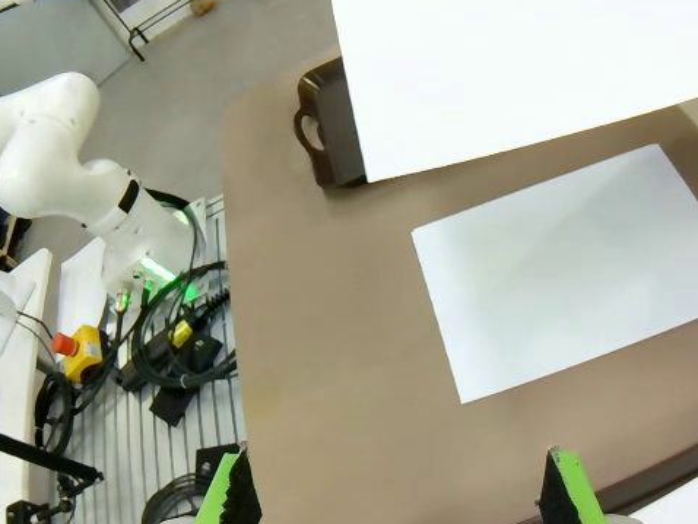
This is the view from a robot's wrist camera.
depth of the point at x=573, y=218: 0.51 meters.
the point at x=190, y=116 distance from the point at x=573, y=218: 2.76 meters.
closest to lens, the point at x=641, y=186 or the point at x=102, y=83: The point at x=641, y=186.
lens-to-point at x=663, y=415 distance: 0.37 meters.
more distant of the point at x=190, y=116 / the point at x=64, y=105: The point at x=190, y=116.
